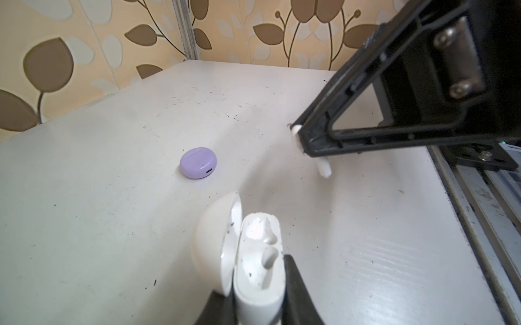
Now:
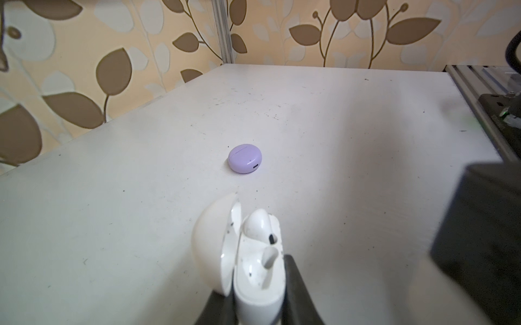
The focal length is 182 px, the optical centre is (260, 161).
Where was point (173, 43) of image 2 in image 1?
[126, 35]
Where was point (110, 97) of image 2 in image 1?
[45, 94]
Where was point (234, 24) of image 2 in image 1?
[196, 19]
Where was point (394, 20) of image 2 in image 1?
[349, 25]
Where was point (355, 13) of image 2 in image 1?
[314, 15]
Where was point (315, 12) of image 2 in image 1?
[277, 12]
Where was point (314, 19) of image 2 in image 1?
[277, 19]
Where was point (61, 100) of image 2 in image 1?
out of view
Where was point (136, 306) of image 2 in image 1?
out of view
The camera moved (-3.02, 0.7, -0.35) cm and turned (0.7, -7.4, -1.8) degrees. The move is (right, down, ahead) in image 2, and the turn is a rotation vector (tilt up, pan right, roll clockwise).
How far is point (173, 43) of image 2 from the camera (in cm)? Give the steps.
Same point in image 1: (126, 35)
Lens distortion: small, but non-square pixels can throw off triangulation
Depth ≈ 57.1 cm
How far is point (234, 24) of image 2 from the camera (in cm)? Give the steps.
Same point in image 1: (196, 19)
Lens distortion: small, but non-square pixels can throw off triangulation
Depth ≈ 71.2 cm
